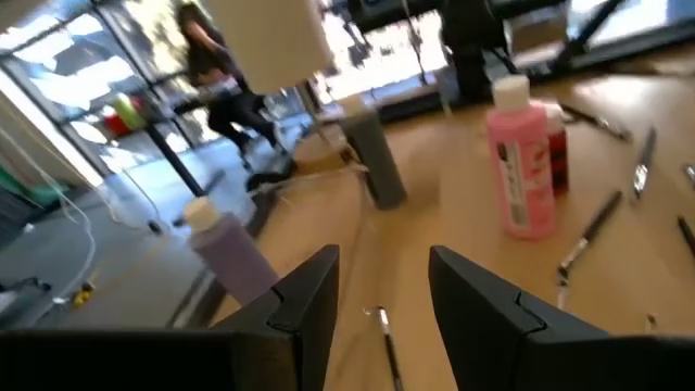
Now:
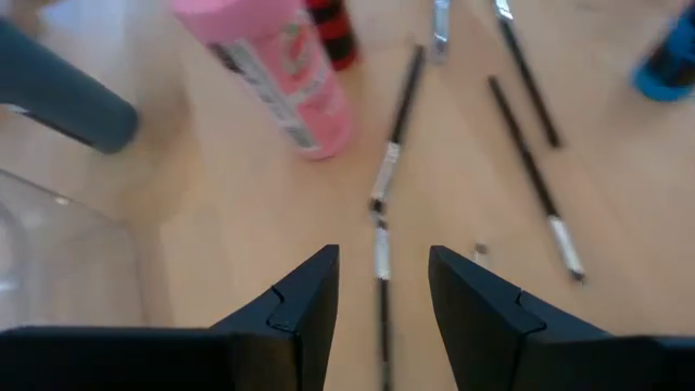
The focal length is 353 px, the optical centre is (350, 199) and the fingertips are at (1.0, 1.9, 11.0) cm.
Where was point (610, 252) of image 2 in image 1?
out of view
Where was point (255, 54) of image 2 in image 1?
[518, 150]
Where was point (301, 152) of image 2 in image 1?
[512, 229]
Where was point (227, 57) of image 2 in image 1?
[503, 150]
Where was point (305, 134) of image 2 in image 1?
[523, 212]
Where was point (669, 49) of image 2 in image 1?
out of view
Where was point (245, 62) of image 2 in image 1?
[511, 153]
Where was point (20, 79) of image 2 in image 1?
[375, 154]
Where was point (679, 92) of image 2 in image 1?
out of view
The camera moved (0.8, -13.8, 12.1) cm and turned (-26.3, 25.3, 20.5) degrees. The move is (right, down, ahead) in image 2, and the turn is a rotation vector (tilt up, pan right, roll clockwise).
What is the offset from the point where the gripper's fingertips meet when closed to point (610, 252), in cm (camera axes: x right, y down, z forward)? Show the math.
Match in image 1: out of view, so can't triangulate
Depth ≈ 19.1 cm
Right of the camera ≈ 14.3 cm
Down from the camera ≈ 2.9 cm
Offset = (right, down, depth) - fingertips = (14.3, 2.9, 19.1) - (1.0, 1.9, 11.0) = (13.3, 1.0, 8.1) cm
Between the fingers? no
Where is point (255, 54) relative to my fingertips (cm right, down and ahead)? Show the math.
Match in image 1: (518, 150)
Lens distortion: small
Corrected for the turn = (518, 150) rotated by (26.3, -25.3, -20.5) degrees = (306, -63)
Disparity in y = -63 - 54 = -117 px
Pixels from centre = -63 - 199 = -262 px
Depth = (focal length × move down - pixels from centre × move ahead) / disparity = (353 × (-13.8) - (-262) × 12.1) / (-117) = (-4871.4 - (-3170.2)) / (-117) = -1701.2 / (-117) = 14.5 cm
Right of the camera = (x - centre x) × depth / focal length = (255 - 350) × 14.5 / 353 = -3.9 cm
Down from the camera = (y - centre y) × depth / focal length = (54 - 199) × 14.5 / 353 = -6.0 cm
Offset = (right, down, depth) - fingertips = (-3.9, -6.0, 14.5) - (1.0, 1.9, 11.0) = (-4.9, -7.9, 3.5) cm
Between the fingers? no
